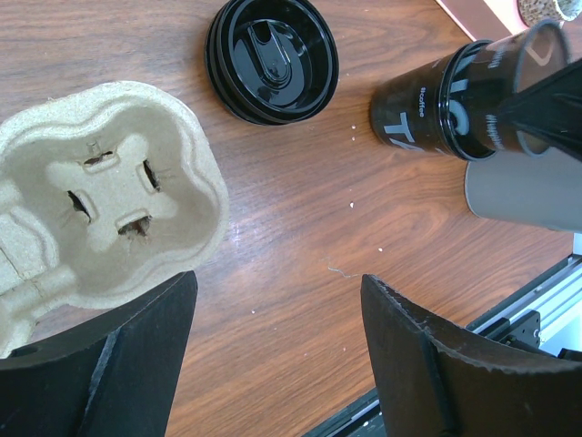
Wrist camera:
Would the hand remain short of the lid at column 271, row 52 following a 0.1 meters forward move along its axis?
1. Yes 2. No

1. Yes

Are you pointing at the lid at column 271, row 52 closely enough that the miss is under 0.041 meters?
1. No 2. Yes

2. Yes

